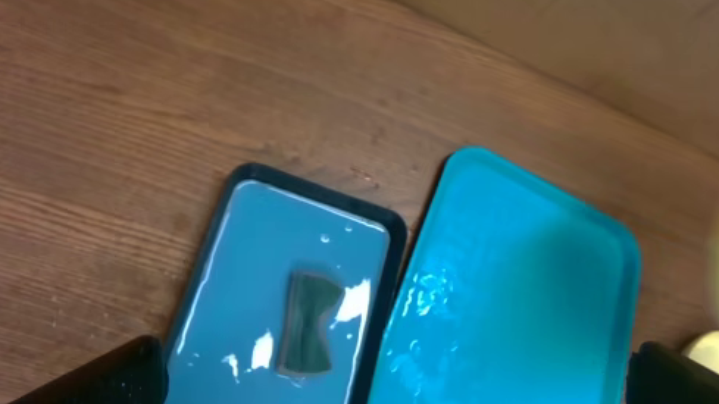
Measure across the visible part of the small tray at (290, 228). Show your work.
Actual size ≈ 19.3 cm
Edge pixels: (183, 302), (377, 351)
Apparent size = √((377 - 183)² + (351 - 302)²) = 200 px
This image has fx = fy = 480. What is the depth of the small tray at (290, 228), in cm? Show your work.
Distance = focal length · actual size / apparent size = 480 · 19.3 / 200 = 46.3 cm
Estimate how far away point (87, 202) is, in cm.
43.7
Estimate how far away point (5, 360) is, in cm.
38.5
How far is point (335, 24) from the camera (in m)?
0.587
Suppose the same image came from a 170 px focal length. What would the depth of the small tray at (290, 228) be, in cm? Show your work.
Distance = focal length · actual size / apparent size = 170 · 19.3 / 200 = 16.4 cm
